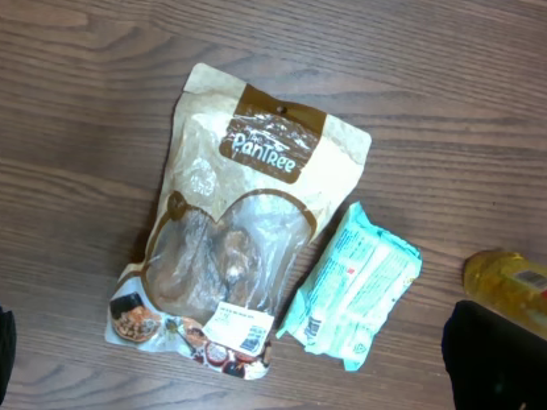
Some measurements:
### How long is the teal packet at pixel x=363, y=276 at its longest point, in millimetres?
Approximately 116 millimetres

